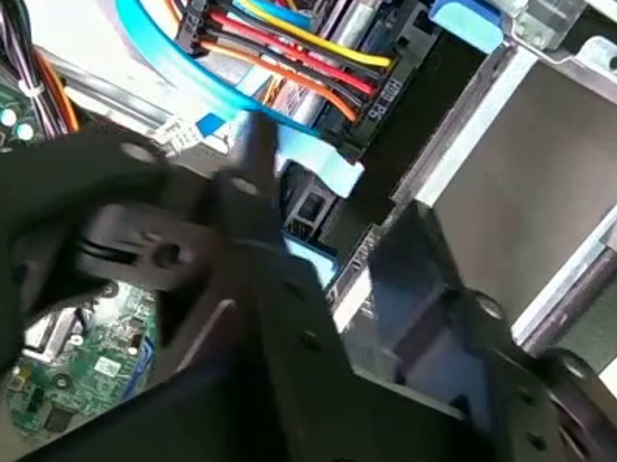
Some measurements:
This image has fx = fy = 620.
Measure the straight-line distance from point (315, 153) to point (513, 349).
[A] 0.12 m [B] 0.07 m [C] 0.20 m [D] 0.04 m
B
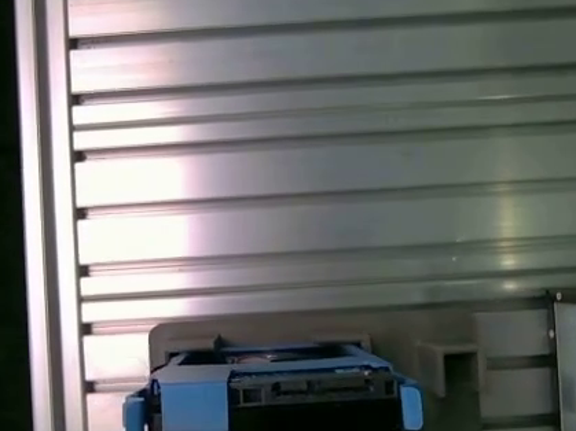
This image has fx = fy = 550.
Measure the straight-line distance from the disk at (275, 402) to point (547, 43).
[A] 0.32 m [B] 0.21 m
A
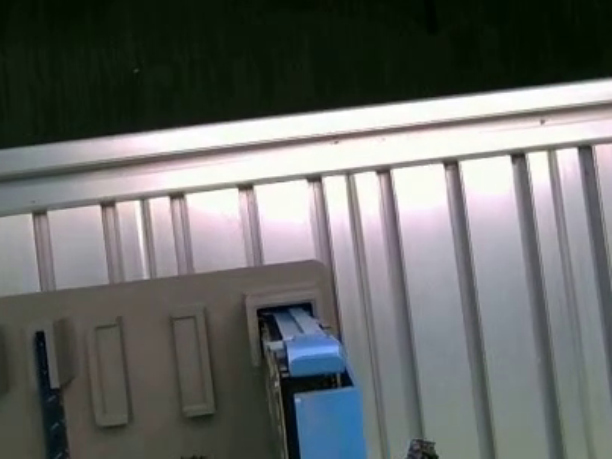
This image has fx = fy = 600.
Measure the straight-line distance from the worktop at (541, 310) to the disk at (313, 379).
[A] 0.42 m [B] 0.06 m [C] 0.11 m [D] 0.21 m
D
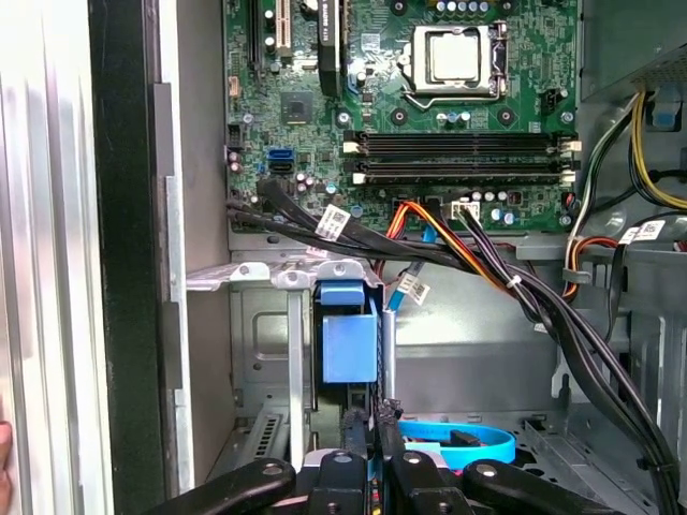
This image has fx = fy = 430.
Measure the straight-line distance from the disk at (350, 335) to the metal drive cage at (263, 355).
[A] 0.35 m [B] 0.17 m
B
